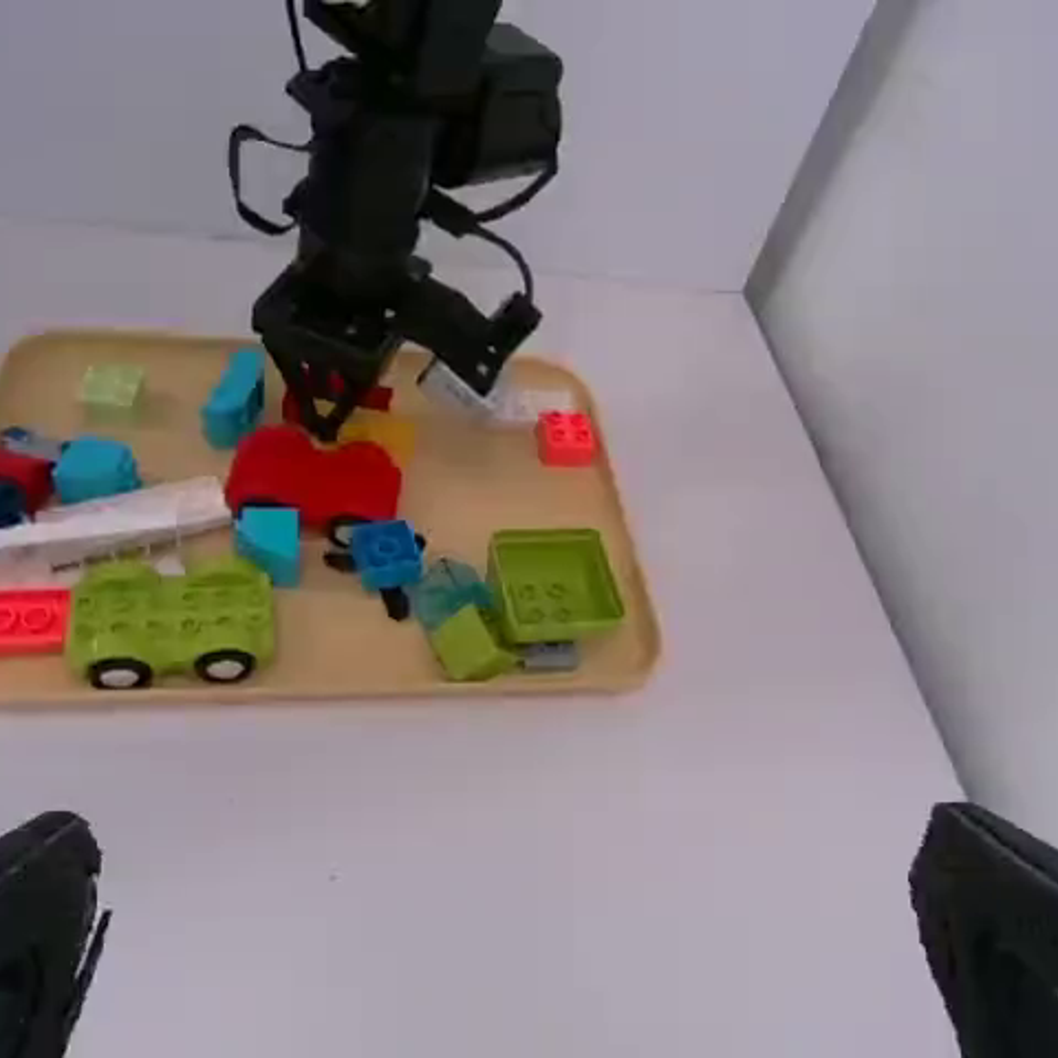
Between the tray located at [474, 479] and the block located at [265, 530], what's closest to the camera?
The block is closer to the camera.
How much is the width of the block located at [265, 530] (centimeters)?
I'd estimate 3.5 cm.
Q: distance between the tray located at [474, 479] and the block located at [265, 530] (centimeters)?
Roughly 14.8 cm in a straight line.
